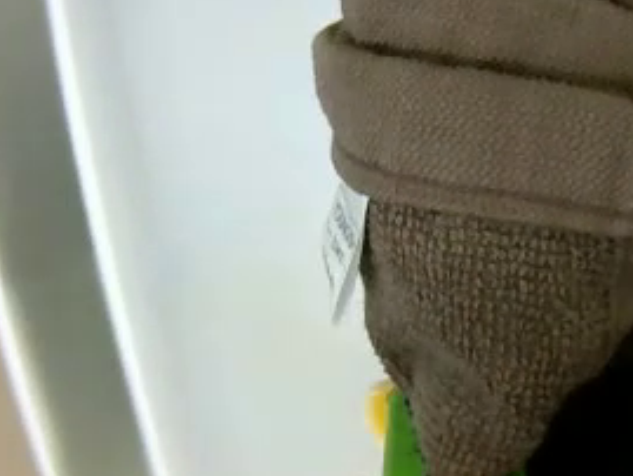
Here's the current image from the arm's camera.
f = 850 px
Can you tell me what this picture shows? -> A close-up of textured brown fabric with a small white tag, in front of a pale surface, with bits of green, yellow and black near the bottom.
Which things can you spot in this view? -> Brown fabric, a white tag, a white surface, and green, yellow and black parts
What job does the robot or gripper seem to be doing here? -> It seems to be handling a piece of fabric, though the exact task isn't clear.
Which one's further back, the point at x=210, y=463 or the cloth at x=610, y=196? -> point at x=210, y=463
